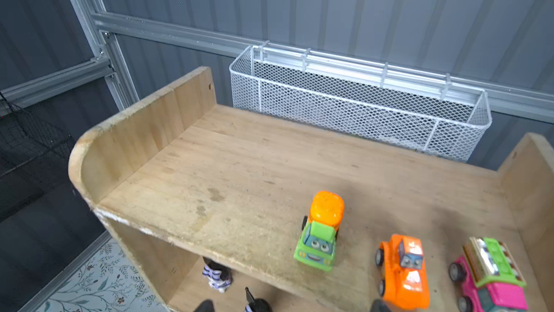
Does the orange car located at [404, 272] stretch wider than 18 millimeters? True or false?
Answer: true
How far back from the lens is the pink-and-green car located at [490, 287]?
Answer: 154 millimeters
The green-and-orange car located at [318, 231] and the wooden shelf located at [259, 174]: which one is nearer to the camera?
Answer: the green-and-orange car
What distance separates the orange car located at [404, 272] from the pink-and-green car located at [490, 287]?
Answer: 52 millimeters
